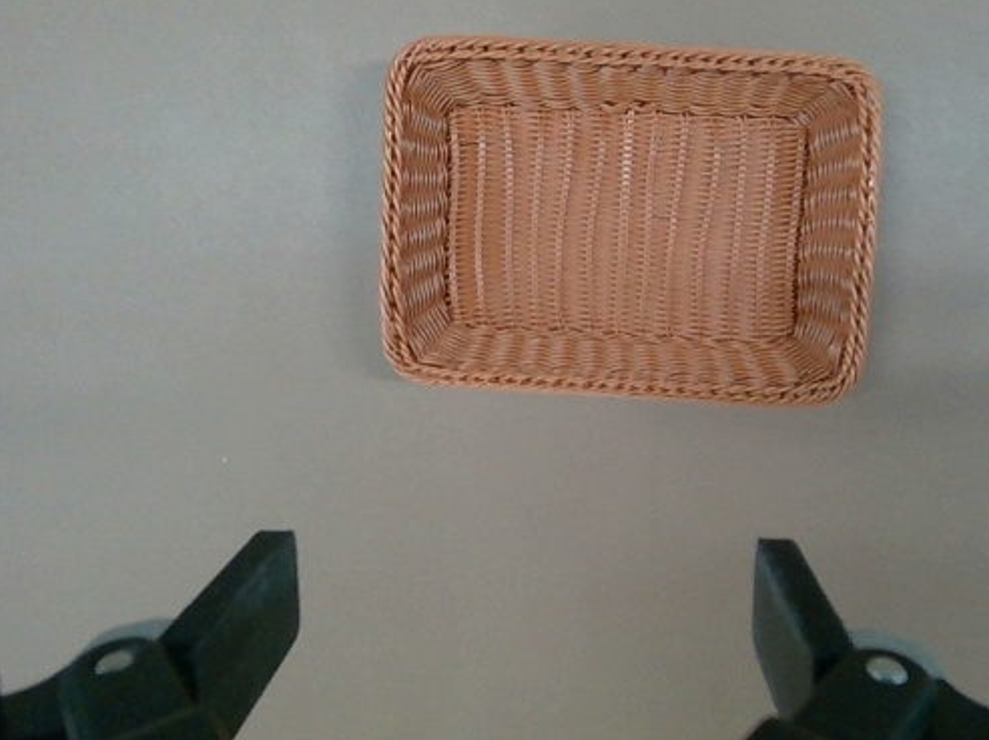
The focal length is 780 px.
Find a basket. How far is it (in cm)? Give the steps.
Location: (638, 219)
Opposite edges: (383, 206), (874, 234)
Size in pixels = sqrt((874 - 383)^2 + (234 - 206)^2) = 492 px
True size: about 34.2 cm
Distance = focal length * true size / size in pixels = 780 * 34.2 / 492 = 54.2 cm
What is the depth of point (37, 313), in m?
0.616
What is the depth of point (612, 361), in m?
0.579
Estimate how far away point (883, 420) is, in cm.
61.6
